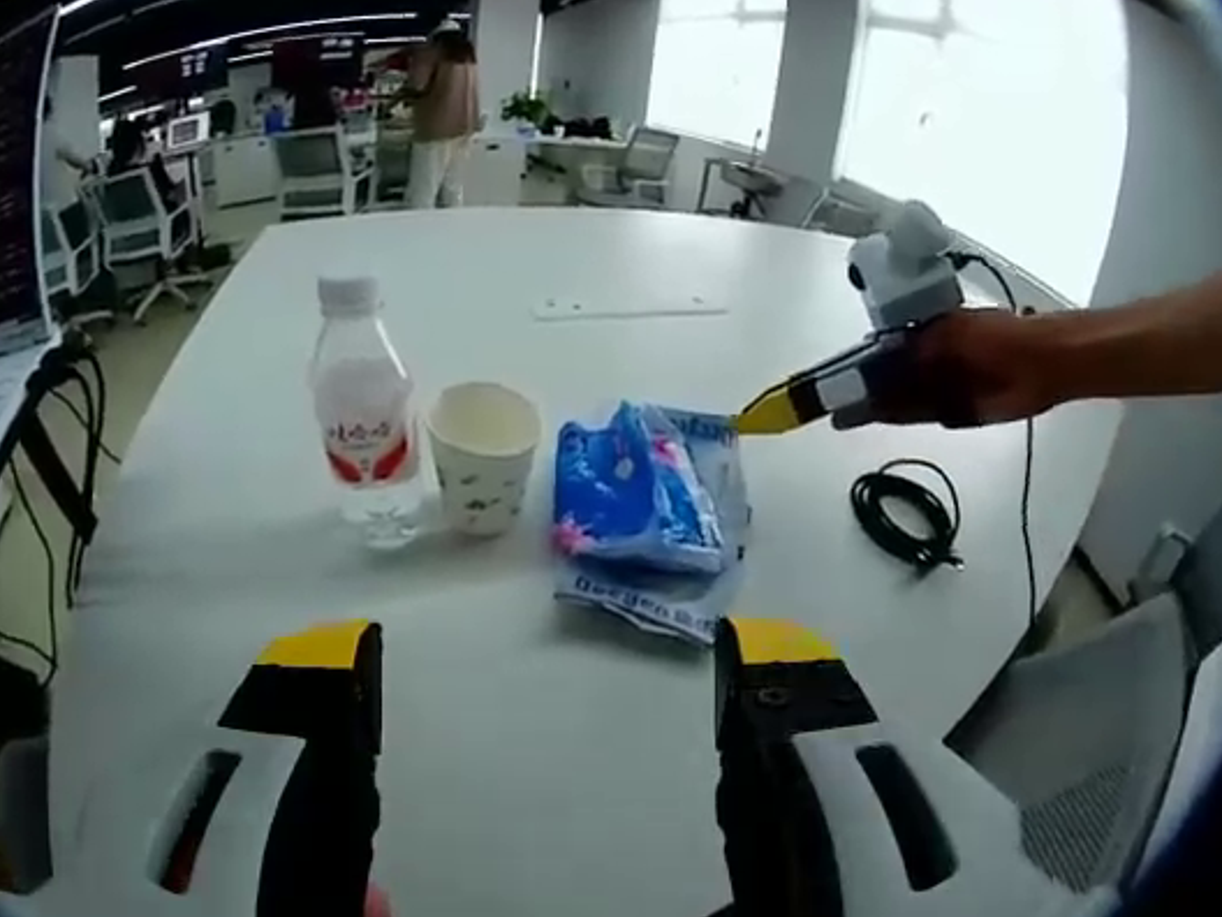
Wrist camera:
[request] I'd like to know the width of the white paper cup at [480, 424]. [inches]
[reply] Approximately 2.2 inches.
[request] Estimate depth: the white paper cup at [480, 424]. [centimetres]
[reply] The white paper cup at [480, 424] sits about 29.5 centimetres away.
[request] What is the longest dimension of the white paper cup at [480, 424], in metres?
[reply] That's around 0.094 metres.
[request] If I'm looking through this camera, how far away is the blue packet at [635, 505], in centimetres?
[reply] That's 29.8 centimetres.
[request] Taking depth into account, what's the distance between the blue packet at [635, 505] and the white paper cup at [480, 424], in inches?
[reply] My estimate is 4.3 inches.
